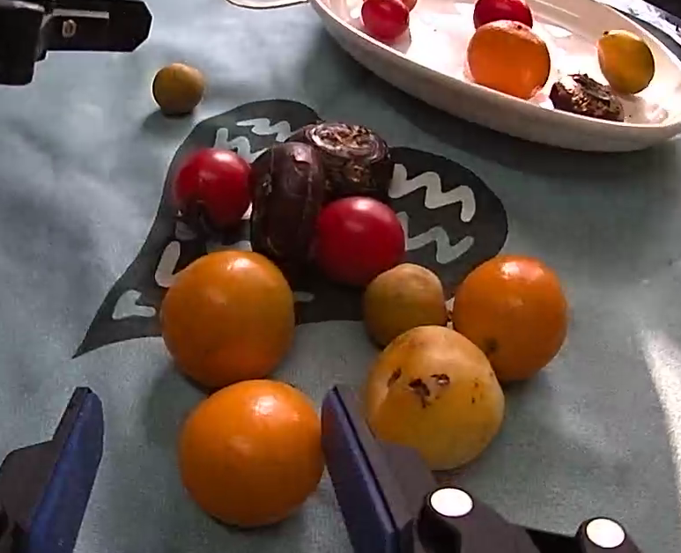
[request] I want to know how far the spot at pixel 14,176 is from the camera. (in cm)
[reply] The spot at pixel 14,176 sits about 20.9 cm away.
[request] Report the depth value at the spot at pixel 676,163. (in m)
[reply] Around 0.266 m.
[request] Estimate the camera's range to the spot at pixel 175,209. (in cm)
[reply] Looks like 20.7 cm.
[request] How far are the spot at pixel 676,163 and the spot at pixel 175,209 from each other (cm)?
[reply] Roughly 27.3 cm.
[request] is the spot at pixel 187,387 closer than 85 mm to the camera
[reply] nope
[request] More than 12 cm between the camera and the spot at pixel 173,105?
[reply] yep
